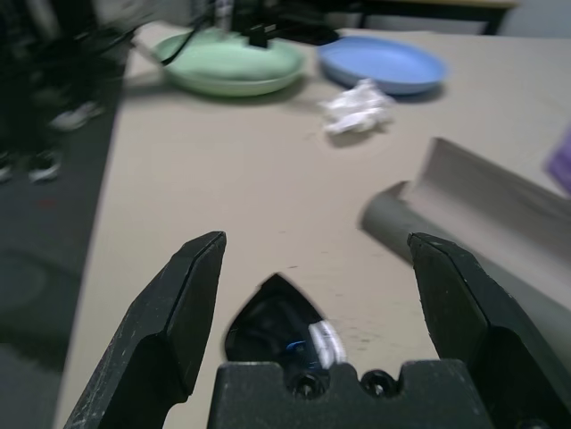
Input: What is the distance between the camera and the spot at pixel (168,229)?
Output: 23.5 centimetres from the camera.
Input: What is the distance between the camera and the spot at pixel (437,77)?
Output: 46.6 centimetres from the camera.
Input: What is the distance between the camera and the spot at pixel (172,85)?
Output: 40.4 centimetres from the camera.
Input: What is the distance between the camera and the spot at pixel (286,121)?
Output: 37.1 centimetres from the camera.
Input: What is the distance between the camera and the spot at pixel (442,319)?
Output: 9.8 centimetres from the camera.
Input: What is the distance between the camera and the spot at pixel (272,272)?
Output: 21.9 centimetres from the camera.
